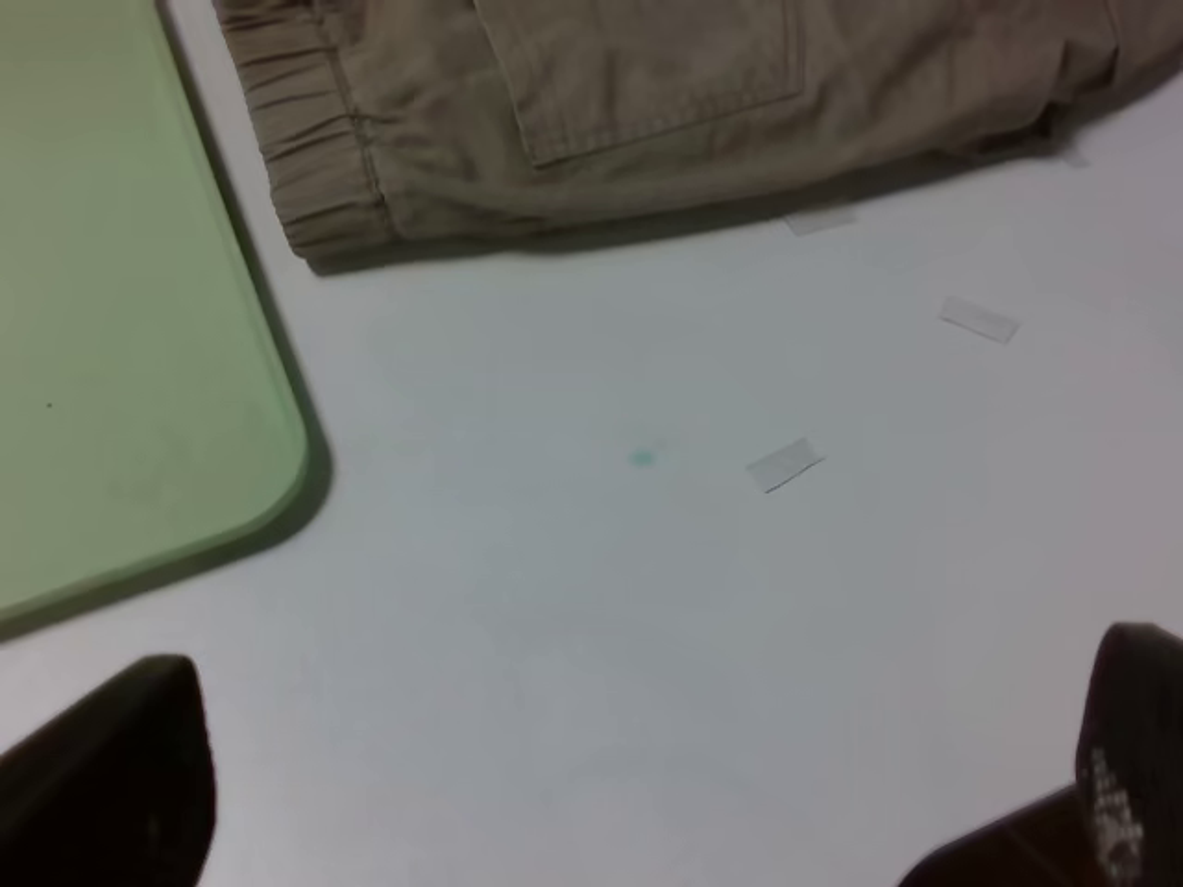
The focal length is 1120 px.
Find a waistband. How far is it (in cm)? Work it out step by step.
Position in the image: (315, 148)
Opposite edges: (258, 138), (356, 109)
Size in pixels = √((356 − 258)² + (138 − 109)²) = 102 px
Actual size ≈ 4.1 cm
Depth = focal length × actual size / size in pixels = 1120 × 4.1 / 102 = 45.0 cm
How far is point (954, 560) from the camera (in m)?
0.40
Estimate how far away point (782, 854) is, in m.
0.35
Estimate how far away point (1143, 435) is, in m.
0.43
